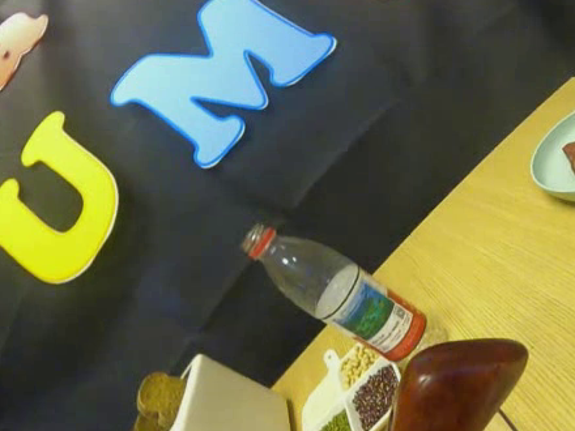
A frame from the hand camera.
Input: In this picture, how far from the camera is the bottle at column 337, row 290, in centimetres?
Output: Approximately 36.6 centimetres.
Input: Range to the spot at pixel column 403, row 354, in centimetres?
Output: Roughly 37.7 centimetres.
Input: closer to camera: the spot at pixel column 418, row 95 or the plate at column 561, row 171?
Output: Should be the plate at column 561, row 171.
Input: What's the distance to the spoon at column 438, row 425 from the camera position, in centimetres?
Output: Looks like 7.6 centimetres.
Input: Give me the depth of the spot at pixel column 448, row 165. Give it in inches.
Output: Looks like 29.7 inches.
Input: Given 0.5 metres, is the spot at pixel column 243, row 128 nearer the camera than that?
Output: no
